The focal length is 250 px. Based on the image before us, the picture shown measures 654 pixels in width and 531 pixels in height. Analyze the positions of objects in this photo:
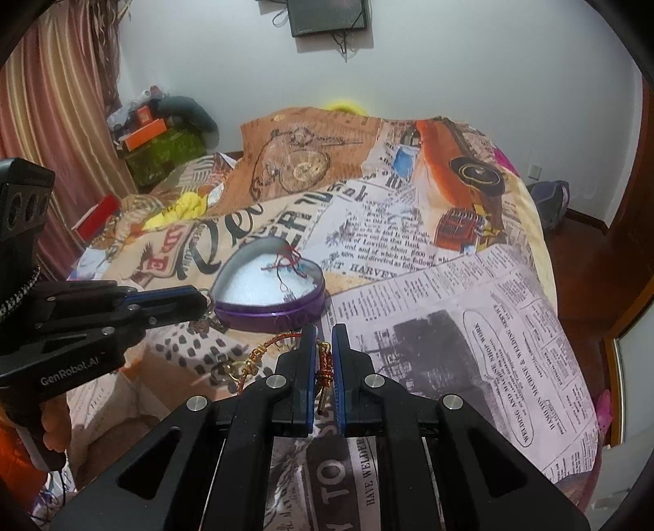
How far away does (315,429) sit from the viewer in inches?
5.21

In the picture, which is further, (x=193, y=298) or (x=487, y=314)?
(x=487, y=314)

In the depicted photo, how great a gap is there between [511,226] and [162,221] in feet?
2.663

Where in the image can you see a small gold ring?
[234, 370]

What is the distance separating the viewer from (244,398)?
0.069 m

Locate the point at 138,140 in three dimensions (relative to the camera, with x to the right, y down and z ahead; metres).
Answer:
(-1.091, -0.786, 1.092)

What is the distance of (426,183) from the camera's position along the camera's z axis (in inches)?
19.27

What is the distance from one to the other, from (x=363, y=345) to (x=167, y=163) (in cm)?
138.4

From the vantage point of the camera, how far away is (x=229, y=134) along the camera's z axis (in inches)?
58.90

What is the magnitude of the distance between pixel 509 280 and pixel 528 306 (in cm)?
4.0

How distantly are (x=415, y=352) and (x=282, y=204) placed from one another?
30.1cm

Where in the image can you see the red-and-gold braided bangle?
[324,368]

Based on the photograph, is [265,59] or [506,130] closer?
[506,130]

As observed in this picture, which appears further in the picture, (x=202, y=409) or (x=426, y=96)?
(x=426, y=96)

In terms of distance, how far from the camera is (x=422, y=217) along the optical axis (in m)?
0.300

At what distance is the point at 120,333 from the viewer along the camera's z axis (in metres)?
0.085

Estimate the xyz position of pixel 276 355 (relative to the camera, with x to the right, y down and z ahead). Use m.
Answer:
(-0.033, 0.068, 0.191)

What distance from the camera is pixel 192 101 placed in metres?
1.211

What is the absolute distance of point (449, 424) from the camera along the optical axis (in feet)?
0.181
